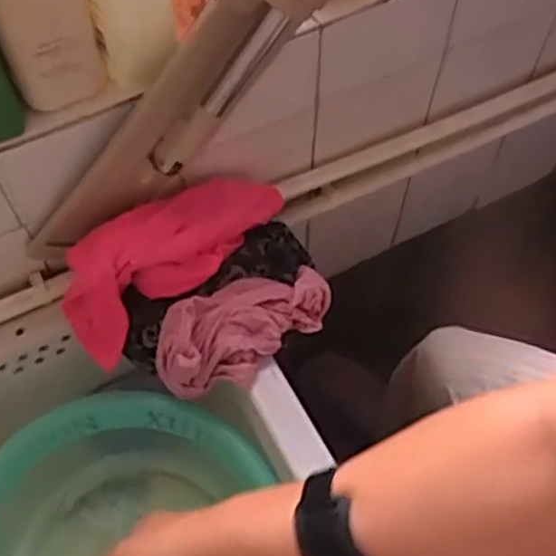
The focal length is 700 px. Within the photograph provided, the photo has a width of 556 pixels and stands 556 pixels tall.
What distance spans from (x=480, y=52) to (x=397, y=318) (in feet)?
1.870

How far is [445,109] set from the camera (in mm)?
783

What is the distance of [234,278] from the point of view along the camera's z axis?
2.180 feet

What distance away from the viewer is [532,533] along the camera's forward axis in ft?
1.171

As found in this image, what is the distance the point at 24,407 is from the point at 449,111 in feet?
1.847

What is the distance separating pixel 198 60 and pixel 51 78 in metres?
0.113

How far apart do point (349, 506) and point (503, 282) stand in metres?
0.830

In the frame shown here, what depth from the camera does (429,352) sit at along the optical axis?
2.609ft

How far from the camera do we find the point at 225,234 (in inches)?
25.49

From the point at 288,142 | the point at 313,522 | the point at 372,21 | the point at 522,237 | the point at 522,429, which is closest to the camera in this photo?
the point at 522,429

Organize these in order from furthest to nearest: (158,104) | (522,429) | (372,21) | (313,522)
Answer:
(372,21)
(158,104)
(313,522)
(522,429)

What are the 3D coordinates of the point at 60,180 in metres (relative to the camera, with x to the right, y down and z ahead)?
(-0.194, -0.087, 0.603)

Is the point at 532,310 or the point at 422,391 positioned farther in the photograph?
the point at 532,310

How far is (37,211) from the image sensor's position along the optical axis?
0.612 m

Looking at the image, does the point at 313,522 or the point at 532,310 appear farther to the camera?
the point at 532,310

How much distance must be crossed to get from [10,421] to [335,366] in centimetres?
57.7

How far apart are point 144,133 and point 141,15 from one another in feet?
0.346

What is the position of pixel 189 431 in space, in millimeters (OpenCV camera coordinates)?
(-91, 153, 727)

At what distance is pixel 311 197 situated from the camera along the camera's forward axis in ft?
2.602

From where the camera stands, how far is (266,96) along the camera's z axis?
0.640 m

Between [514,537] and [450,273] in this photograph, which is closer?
[514,537]

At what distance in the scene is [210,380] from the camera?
65.2cm

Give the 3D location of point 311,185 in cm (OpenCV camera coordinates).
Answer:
(3.6, -10.5, 77.8)
